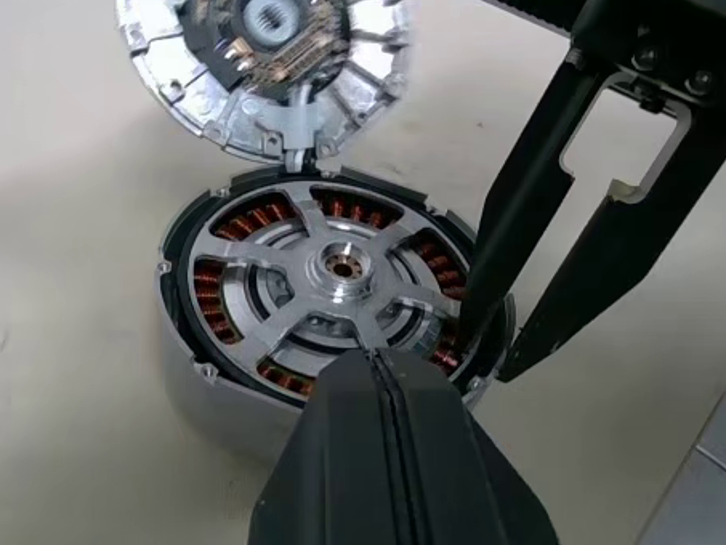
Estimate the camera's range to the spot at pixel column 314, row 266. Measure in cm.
16.3
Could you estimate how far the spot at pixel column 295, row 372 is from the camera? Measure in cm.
14.8
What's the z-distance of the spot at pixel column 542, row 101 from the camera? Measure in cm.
13.9
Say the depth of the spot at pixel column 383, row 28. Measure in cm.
17.1
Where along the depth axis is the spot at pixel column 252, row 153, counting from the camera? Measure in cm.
18.0
